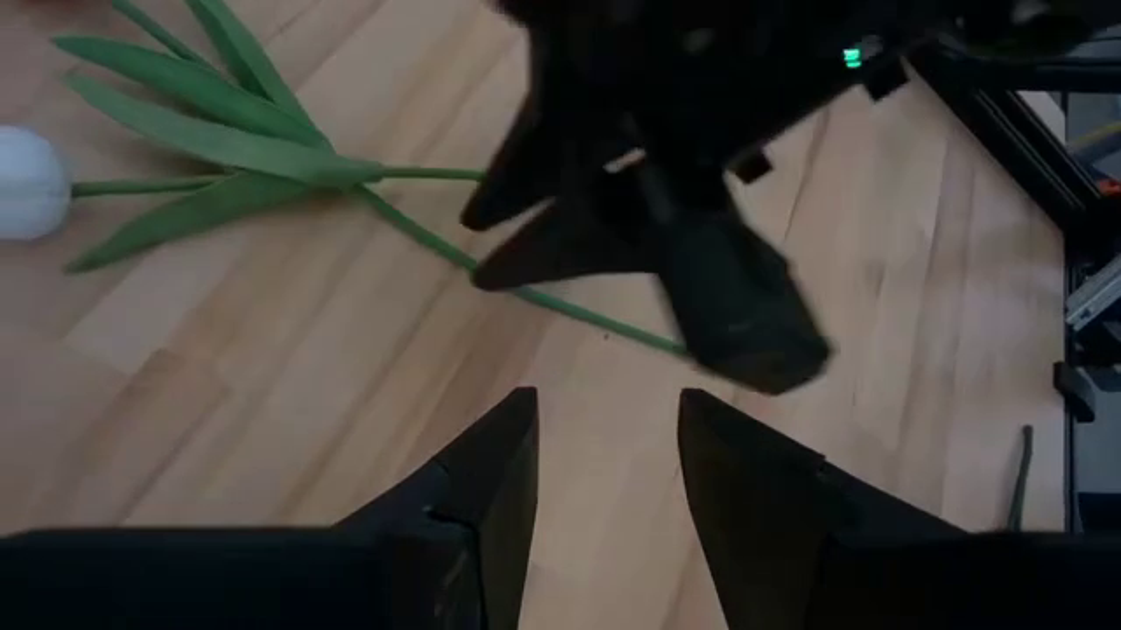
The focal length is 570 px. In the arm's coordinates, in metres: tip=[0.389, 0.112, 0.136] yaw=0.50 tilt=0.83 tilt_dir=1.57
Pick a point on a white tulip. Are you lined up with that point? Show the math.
White tulip: at (32, 172)
Spot straight below the gripper: (430, 475)
Offset right in the image ≈ -0.133 m
Offset up in the image ≈ 0.077 m
Image right, in the arm's axes = (cos(yaw), sin(yaw)) = (cos(0.50), sin(0.50)) = (0.878, 0.479)
Image up, in the arm's axes = (-sin(yaw), cos(yaw)) = (-0.479, 0.878)
Move = offset right · image right + offset up · image up = -0.133 · (0.878, 0.479) + 0.077 · (-0.479, 0.878) = (-0.154, 0.004) m
Target = tip + move = (0.389, 0.112) + (-0.154, 0.004) = (0.235, 0.116) m
Distance to move = √((-0.154)² + 0.004²) = 0.154 m
Lined up (within 0.02 m)? 0.154 ≥ 0.02, so no
